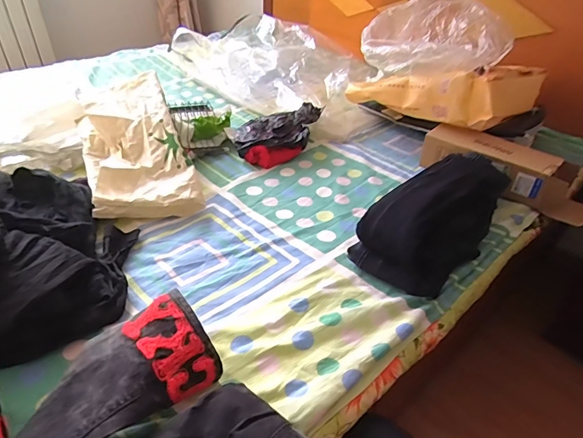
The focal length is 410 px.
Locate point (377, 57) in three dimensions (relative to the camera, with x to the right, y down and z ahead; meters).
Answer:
(0.233, -0.437, 1.133)

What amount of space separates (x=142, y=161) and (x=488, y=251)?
74.0cm

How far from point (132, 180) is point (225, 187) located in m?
0.195

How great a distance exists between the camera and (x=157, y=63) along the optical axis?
158.0 centimetres

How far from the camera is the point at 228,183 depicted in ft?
3.148

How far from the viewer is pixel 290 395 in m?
0.550

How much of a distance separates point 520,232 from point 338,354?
0.511 metres

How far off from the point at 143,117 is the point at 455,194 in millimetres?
687

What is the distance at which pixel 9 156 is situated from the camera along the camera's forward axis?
90.9cm

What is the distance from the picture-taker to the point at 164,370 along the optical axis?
0.492 meters

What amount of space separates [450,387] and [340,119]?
2.595ft

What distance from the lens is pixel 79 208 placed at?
0.759 meters

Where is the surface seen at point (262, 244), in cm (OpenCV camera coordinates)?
(-5.5, 4.9, 78.5)

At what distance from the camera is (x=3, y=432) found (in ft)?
1.546

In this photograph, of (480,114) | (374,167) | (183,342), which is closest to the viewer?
(183,342)

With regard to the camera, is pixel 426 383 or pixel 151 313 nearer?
pixel 151 313

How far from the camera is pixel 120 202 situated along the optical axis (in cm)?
79.2

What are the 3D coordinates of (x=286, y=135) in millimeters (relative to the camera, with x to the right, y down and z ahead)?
(-12, -210, 1049)

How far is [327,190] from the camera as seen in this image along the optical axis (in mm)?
937

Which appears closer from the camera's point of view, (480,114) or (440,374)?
(480,114)

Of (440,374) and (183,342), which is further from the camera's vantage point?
(440,374)

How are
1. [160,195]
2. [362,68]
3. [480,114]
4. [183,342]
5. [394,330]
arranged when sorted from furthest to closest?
1. [362,68]
2. [480,114]
3. [160,195]
4. [394,330]
5. [183,342]

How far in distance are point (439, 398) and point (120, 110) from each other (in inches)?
41.83
